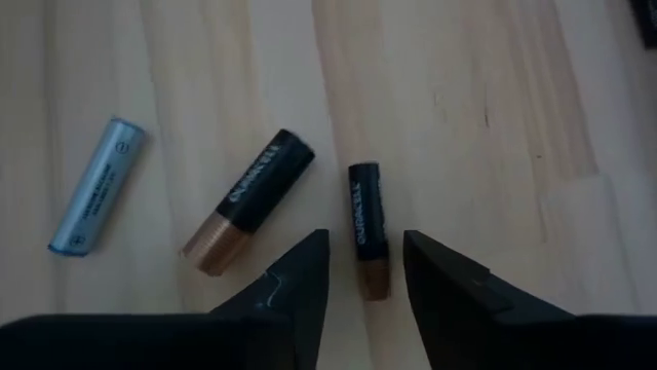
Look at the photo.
Q: Would lifting the Duracell battery at (x=222, y=235) straight up in the picture leave it on the right side of the image?
A: No.
Q: Assuming grippers parked at each side edge of the image and the closer one picks things up, will the left gripper pick up the Duracell battery at (x=222, y=235)?
A: Yes.
